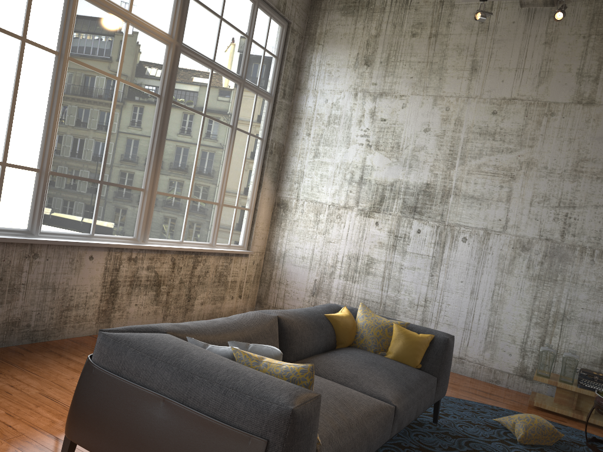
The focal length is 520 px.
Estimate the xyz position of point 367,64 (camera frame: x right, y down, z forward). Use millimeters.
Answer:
(934, -2539, 7425)

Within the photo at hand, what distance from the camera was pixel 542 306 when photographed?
20.5 feet

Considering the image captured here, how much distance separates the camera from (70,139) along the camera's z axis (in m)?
4.84

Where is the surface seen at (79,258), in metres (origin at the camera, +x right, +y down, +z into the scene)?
(-2.16, 0.15, 5.08)

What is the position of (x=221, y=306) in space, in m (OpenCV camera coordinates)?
(-1.12, 0.90, 7.33)

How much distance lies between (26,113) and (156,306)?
103 inches

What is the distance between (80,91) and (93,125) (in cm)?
34

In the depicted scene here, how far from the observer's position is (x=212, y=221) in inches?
272

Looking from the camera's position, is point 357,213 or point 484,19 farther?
point 357,213

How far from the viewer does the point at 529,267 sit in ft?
20.7

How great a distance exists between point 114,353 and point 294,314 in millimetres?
1722

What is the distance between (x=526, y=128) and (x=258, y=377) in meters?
5.42

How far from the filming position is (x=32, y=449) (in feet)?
9.76

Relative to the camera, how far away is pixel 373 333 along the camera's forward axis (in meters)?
4.40

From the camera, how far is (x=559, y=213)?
6.20m

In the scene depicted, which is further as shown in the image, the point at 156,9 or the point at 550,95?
the point at 550,95

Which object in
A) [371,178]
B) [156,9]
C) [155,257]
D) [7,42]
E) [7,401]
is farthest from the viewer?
[371,178]

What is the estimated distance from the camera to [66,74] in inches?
184

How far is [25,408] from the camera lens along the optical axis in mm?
3464

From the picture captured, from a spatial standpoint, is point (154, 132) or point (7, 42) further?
point (154, 132)

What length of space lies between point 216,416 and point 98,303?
11.8 ft

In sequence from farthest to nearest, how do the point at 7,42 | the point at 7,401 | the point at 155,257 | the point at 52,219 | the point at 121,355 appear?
1. the point at 155,257
2. the point at 52,219
3. the point at 7,42
4. the point at 7,401
5. the point at 121,355

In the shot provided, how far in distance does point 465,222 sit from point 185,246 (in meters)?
3.56
